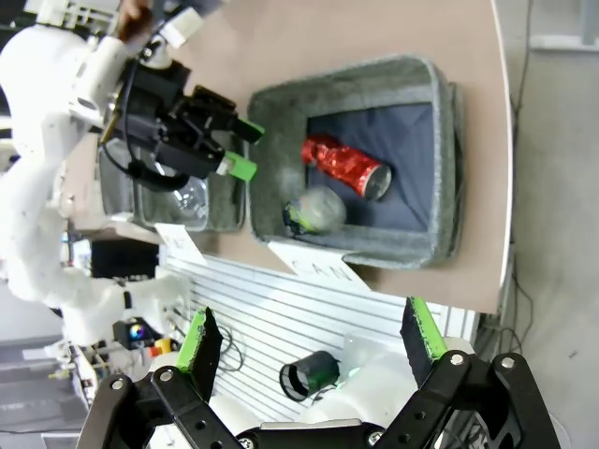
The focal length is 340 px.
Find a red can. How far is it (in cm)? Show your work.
Location: (343, 163)
Opposite edges: (305, 142), (387, 189)
Size in the image = √((387 - 305)² + (189 - 142)²) = 95 px
Real size ≈ 12.8 cm
Distance from the camera = focal length × real size / size in the image = 340 × 12.8 / 95 = 45.8 cm
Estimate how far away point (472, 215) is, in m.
0.372
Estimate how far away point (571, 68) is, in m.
0.862
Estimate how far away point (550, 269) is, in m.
0.998
